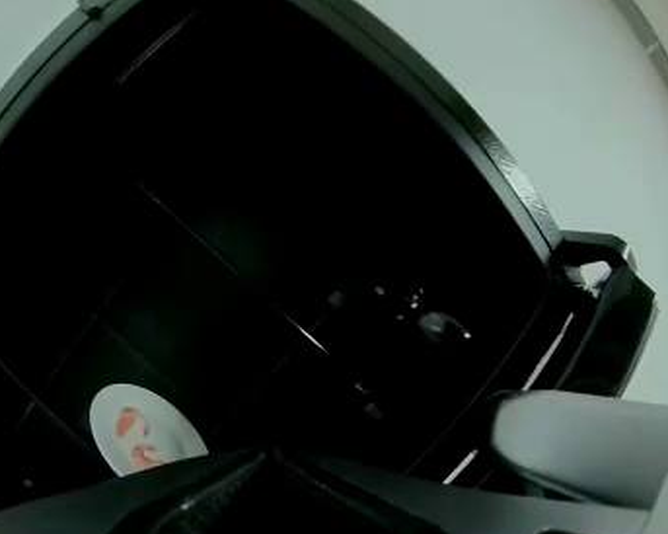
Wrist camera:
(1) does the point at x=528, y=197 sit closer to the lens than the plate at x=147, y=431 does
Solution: yes
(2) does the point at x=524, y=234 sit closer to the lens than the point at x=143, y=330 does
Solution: yes
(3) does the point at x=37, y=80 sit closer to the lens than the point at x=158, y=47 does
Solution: yes
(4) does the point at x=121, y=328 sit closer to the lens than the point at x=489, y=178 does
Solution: no
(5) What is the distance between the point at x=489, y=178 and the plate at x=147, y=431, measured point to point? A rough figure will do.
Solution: about 15 in
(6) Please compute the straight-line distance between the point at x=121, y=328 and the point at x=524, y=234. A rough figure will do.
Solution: about 20 in
